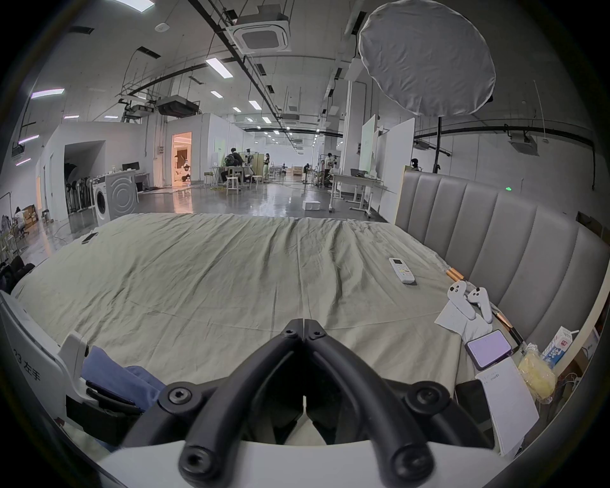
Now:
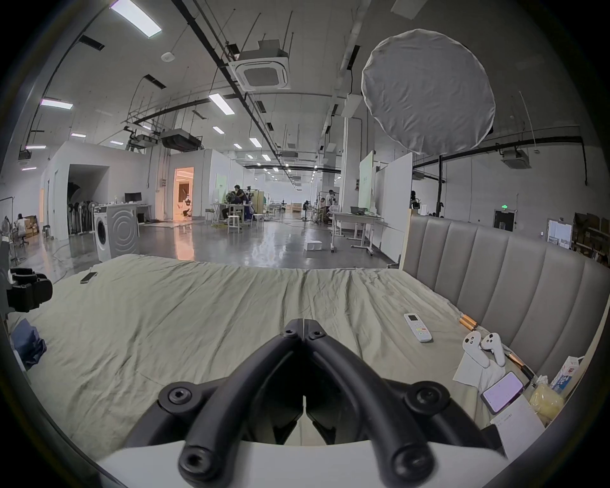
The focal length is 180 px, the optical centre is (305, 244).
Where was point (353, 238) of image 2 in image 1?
[352, 201]
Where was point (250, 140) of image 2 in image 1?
[249, 103]
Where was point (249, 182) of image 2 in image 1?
[249, 145]
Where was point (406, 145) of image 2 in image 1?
[404, 104]
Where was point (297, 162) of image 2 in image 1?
[299, 125]
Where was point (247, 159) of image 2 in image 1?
[247, 123]
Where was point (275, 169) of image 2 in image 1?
[276, 132]
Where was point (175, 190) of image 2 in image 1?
[173, 157]
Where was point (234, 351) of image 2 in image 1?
[219, 277]
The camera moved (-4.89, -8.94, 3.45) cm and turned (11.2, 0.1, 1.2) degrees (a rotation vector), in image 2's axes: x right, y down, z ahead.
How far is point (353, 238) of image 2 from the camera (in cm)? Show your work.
In image 1: (352, 201)
Lens distortion: small
Corrected for the turn = (352, 201) rotated by (-11.2, -0.1, -1.2) degrees = (350, 236)
Parallax in x = 350 − 353 = -3 px, too small to triangulate
Depth by eye ≈ 489.3 cm
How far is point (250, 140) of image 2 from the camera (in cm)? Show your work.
In image 1: (249, 103)
Lens distortion: too large to triangulate
Depth by eye ≈ 682.1 cm
